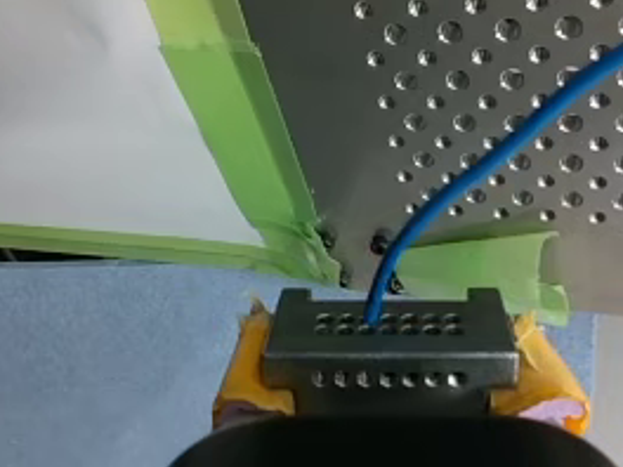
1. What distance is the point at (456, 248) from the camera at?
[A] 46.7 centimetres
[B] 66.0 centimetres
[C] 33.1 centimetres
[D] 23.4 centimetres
[C] 33.1 centimetres
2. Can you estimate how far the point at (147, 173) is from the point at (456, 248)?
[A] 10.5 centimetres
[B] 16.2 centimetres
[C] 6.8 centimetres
[B] 16.2 centimetres
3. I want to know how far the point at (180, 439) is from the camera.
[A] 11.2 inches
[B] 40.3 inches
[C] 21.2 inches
[C] 21.2 inches
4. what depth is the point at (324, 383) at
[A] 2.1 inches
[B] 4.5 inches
[B] 4.5 inches
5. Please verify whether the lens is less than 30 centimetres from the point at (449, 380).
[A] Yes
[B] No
[A] Yes
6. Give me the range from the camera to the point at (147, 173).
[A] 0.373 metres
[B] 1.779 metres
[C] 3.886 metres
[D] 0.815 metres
[A] 0.373 metres
